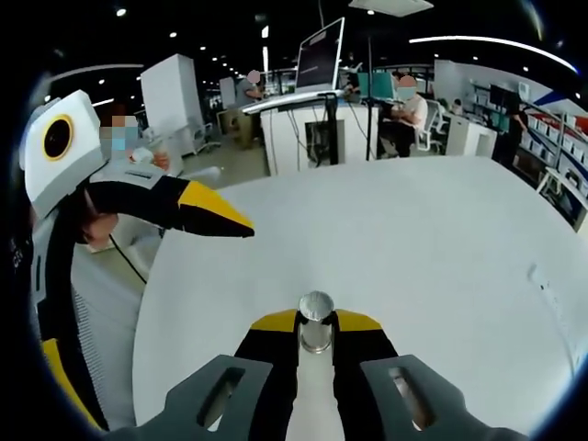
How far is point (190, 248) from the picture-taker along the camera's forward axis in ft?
0.87

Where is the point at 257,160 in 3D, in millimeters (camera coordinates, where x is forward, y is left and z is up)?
(2684, 699, 933)

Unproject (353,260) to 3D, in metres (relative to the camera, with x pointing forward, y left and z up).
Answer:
(0.227, -0.057, -0.044)

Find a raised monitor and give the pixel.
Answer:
(322, 56)

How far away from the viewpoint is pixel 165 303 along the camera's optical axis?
187mm

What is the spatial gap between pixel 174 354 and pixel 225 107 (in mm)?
4677

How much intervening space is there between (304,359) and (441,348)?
13.3cm

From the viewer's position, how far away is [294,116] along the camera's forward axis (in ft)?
5.34

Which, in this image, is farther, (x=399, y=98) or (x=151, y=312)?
(x=399, y=98)

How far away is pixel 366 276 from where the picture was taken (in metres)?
0.21

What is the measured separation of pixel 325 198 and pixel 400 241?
0.489 feet

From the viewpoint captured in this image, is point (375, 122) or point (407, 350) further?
point (375, 122)

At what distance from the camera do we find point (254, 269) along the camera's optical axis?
0.23 m

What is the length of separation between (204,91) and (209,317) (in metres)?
4.70

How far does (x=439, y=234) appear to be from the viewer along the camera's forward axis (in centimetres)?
24.3

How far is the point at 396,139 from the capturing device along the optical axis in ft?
6.33

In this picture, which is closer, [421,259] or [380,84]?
[421,259]

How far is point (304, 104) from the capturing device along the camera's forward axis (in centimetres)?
48.4
